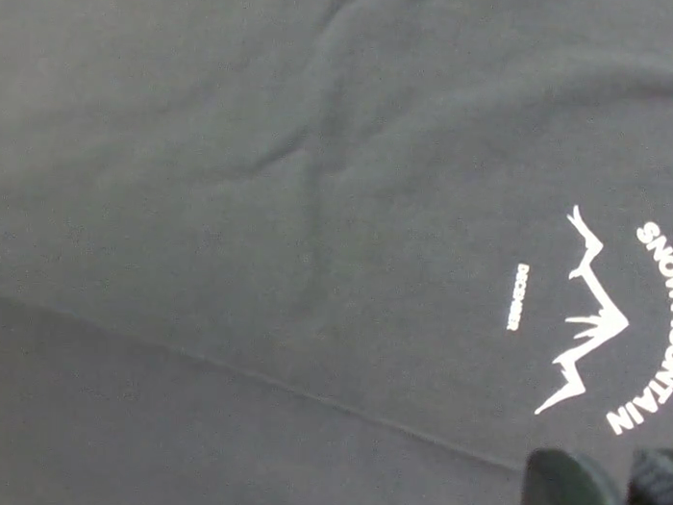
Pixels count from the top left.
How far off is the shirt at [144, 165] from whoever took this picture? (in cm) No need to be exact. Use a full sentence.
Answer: In this image, the depth of the shirt at [144, 165] is roughly 37cm.
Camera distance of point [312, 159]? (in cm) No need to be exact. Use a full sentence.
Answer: Seen from the camera, point [312, 159] lies at a depth of 38cm.
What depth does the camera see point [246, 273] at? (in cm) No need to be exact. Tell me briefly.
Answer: Point [246, 273] is at a depth of 36cm.
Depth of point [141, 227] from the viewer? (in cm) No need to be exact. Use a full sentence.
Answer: The distance between the camera and point [141, 227] comes out to 37cm.
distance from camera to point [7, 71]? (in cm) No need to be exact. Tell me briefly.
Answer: The depth of point [7, 71] is 38cm.
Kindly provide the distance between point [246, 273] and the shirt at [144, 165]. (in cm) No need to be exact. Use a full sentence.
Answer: The actual distance between point [246, 273] and the shirt at [144, 165] is close to 6cm.
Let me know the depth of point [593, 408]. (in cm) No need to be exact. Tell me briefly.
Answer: Point [593, 408] lies at roughly 36cm from the camera.
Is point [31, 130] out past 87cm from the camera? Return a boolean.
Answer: False
